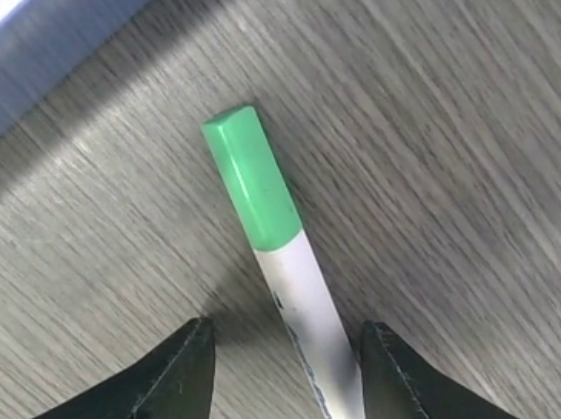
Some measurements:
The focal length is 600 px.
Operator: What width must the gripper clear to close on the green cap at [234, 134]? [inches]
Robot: 0.5 in
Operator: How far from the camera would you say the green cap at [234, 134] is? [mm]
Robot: 124 mm
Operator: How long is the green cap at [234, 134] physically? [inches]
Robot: 1.2 in
